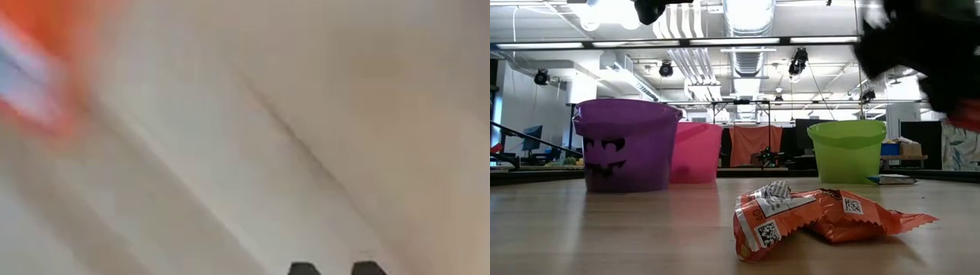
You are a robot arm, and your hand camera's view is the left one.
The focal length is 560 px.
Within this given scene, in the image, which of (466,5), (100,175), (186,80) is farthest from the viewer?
(100,175)

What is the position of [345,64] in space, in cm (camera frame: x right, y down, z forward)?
(2.9, -2.0, 16.1)

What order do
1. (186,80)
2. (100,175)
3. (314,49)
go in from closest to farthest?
1. (314,49)
2. (186,80)
3. (100,175)

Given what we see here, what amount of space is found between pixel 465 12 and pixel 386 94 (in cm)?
2.9

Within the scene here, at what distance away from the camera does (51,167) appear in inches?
8.96

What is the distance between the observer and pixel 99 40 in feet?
0.65

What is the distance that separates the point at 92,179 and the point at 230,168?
0.06 m

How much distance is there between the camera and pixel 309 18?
0.16 meters

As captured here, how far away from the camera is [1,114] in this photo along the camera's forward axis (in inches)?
9.09

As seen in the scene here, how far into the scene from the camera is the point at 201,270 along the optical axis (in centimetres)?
21.0

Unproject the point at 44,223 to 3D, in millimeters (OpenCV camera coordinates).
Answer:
(-84, 37, 241)

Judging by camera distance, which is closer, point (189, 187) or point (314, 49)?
point (314, 49)

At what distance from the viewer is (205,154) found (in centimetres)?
19.3

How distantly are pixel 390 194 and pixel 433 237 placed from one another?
0.02 meters

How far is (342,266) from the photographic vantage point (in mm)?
181

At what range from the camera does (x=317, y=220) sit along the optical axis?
18.0 centimetres

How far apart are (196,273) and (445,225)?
0.10m

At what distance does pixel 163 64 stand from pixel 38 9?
43 mm

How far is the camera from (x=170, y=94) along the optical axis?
0.19 m

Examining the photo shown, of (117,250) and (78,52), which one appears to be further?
(117,250)

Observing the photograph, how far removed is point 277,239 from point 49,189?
0.10 m

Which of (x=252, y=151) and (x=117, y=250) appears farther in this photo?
(x=117, y=250)

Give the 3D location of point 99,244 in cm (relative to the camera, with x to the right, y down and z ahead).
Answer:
(-5.9, 4.4, 23.0)
